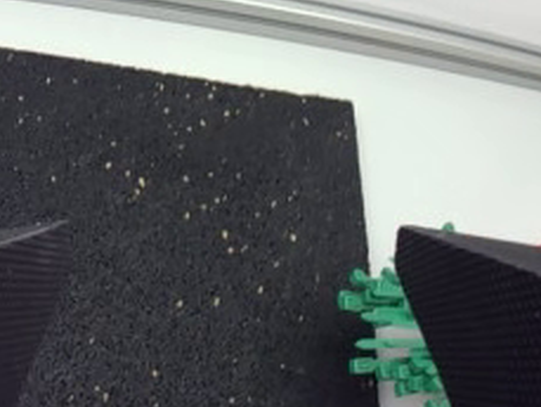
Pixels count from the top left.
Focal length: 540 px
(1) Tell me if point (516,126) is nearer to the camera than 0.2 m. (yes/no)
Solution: No
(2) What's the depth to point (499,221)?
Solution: 0.461 m
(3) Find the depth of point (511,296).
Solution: 0.071 m
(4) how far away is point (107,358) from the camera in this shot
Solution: 0.316 m
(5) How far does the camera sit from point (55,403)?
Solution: 0.292 m
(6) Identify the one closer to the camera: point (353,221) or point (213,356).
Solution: Point (213,356)
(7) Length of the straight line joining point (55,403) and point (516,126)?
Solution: 0.504 m
